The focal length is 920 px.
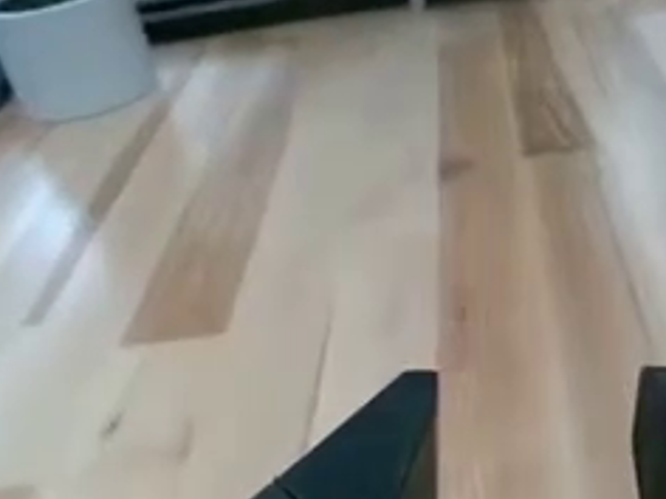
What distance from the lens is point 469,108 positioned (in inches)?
20.55

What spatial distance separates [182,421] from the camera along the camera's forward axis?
346 millimetres

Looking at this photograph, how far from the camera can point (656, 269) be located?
1.165ft

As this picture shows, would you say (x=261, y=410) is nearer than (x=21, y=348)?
Yes

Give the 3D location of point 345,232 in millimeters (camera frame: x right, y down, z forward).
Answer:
(8, -8, 435)

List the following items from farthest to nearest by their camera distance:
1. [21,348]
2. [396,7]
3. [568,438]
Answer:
[396,7]
[21,348]
[568,438]

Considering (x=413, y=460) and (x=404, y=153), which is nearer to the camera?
(x=413, y=460)

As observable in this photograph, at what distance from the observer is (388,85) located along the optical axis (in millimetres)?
577

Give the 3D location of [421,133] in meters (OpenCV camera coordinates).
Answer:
(0.051, -0.064, 0.506)

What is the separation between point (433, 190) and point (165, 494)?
20.5cm

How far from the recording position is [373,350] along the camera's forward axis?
1.158ft

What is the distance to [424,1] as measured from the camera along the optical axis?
70.3 centimetres

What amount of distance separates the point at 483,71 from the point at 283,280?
0.745 feet

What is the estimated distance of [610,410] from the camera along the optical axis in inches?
11.67

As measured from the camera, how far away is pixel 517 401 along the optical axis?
1.022 feet

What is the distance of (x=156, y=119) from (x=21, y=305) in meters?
0.20

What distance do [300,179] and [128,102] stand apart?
209mm

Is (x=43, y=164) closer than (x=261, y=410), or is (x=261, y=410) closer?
(x=261, y=410)

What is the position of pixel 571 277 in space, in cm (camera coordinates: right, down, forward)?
(9.8, 1.2, 36.3)

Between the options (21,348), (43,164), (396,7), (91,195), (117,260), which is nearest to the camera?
(21,348)

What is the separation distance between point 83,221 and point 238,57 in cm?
23.1

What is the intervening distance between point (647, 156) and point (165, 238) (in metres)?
0.24

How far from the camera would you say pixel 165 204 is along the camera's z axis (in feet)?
1.65
